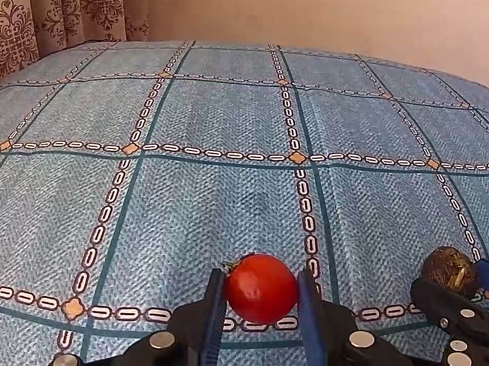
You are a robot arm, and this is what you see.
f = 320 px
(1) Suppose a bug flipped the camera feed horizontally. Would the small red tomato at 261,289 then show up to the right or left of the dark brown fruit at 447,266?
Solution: right
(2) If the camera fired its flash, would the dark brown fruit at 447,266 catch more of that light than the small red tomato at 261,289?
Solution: no
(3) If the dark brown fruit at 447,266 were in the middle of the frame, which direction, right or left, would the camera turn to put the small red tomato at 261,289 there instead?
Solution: left
